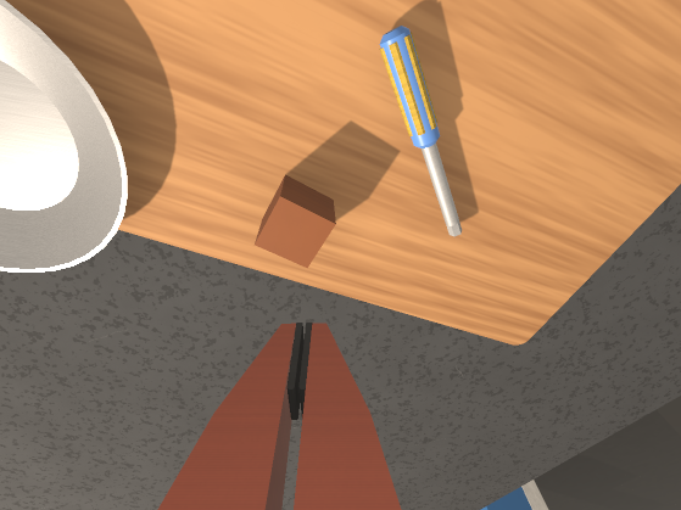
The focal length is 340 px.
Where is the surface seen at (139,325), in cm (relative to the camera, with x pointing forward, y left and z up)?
(28.4, 17.1, -6.0)

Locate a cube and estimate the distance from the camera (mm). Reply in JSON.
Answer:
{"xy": [296, 222], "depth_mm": 199}

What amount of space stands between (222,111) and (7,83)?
0.113 meters

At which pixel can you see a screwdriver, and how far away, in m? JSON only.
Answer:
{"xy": [418, 112], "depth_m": 0.189}

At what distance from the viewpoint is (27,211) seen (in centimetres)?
21.9

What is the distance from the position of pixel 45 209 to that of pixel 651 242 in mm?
445

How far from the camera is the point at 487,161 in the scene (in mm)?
225

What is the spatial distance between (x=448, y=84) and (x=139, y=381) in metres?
0.362

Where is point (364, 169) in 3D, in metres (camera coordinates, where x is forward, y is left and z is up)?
(0.222, -0.016, 0.057)

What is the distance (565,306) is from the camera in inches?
11.90

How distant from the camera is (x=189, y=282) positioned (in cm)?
26.3

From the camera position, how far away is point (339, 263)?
0.859 feet

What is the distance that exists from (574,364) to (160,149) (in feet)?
1.372

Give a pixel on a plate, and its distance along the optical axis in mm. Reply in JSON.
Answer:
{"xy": [23, 144], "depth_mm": 196}

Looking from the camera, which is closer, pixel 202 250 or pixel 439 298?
pixel 202 250

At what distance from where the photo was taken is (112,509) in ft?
1.495

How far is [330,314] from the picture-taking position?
291 millimetres

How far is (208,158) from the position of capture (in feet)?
0.695
